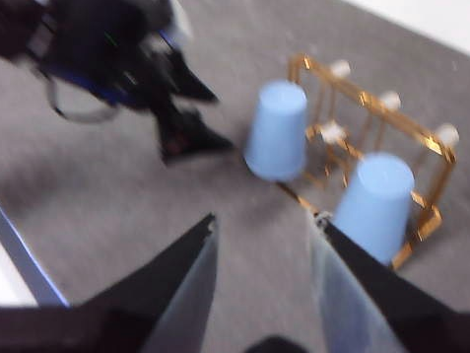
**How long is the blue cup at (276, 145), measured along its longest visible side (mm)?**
129

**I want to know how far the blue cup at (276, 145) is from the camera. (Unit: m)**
0.534

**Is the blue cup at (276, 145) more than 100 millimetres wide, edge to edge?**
no

